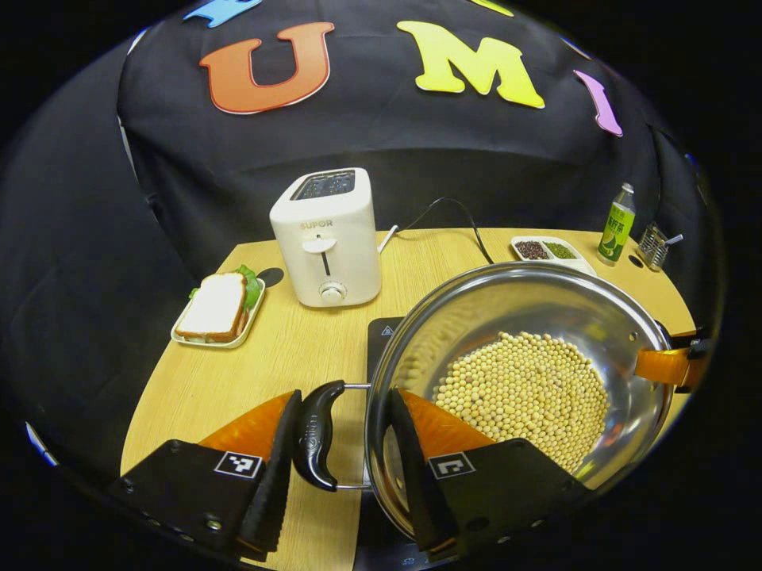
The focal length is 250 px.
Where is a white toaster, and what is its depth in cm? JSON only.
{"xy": [325, 238], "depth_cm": 25.0}
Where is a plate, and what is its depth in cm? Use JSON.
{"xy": [248, 326], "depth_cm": 29.2}
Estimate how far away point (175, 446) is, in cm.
5.9
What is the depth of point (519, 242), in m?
0.391
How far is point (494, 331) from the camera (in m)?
0.204
